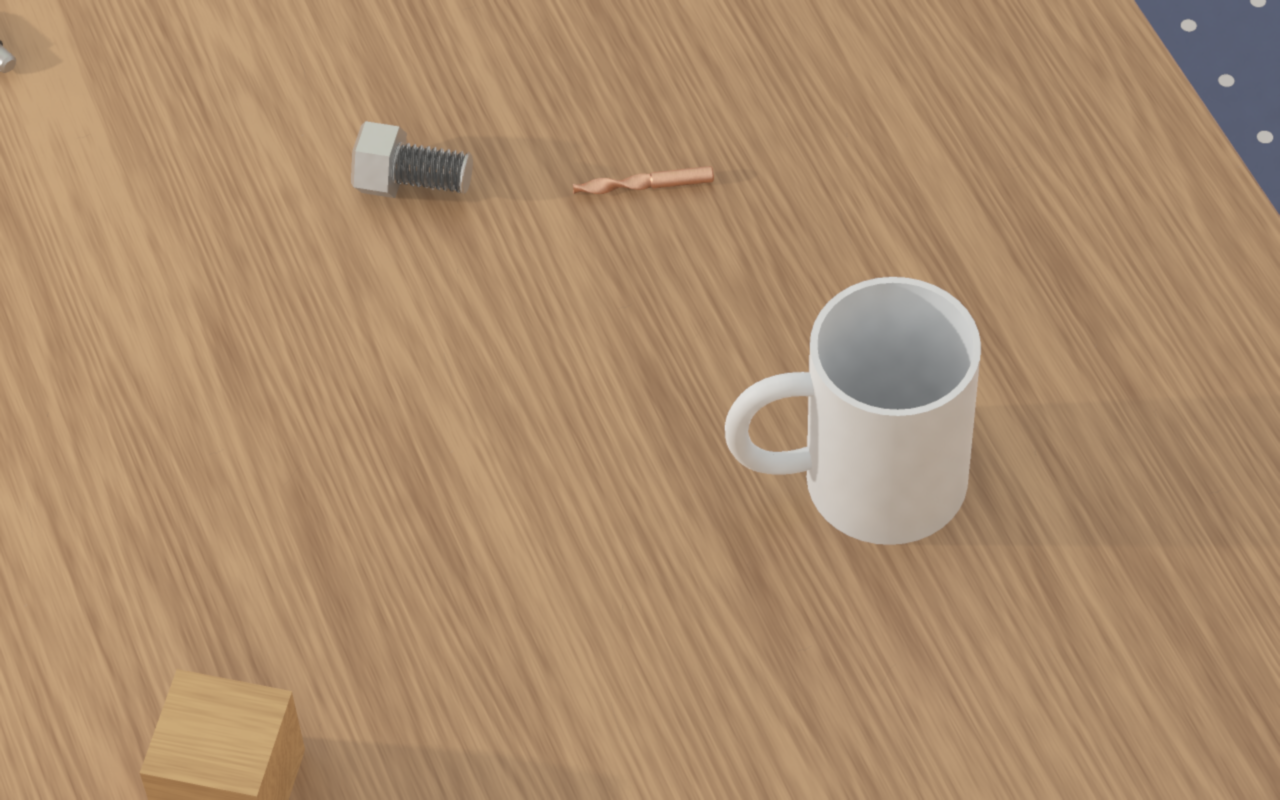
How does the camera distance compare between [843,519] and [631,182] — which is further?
[631,182]

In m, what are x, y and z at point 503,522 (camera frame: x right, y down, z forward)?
(-0.060, 0.054, 1.467)

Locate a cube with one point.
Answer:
[223,742]

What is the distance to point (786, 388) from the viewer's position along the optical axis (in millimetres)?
1400

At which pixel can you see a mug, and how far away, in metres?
[870,447], 1.396 metres

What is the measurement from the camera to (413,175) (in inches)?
61.25

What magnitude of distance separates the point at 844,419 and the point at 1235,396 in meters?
0.209

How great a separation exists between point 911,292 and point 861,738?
0.618ft

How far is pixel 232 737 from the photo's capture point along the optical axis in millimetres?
1354

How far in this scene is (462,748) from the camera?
1.404 m

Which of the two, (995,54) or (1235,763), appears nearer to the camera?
(1235,763)

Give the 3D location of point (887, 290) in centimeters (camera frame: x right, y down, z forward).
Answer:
(10.4, -4.6, 141.6)

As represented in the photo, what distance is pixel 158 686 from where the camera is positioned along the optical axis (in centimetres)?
142.5

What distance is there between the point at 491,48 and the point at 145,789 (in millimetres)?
440

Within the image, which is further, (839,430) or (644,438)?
(644,438)

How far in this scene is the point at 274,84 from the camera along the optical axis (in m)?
1.612

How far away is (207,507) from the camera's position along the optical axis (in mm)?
1476

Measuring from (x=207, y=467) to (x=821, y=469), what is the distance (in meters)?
0.274

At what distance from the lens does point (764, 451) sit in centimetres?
144.5
